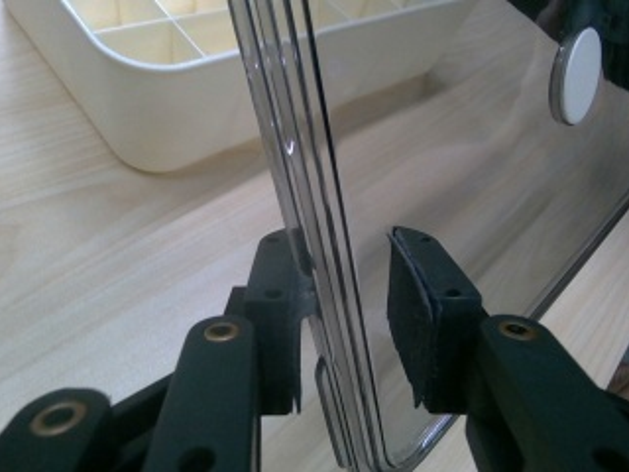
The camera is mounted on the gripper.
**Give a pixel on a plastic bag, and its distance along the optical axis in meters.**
I can't see the plastic bag here.

**Where in the image do you see the tray, and how far from the camera (in meters)?**
x=173, y=89, 0.180 m

